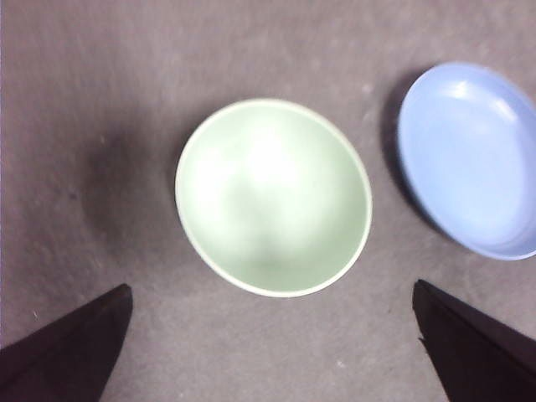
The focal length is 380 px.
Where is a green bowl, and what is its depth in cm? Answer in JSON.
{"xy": [274, 198], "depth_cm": 30.9}
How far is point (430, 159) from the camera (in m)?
0.37
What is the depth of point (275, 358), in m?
0.28
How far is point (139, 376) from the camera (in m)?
0.25
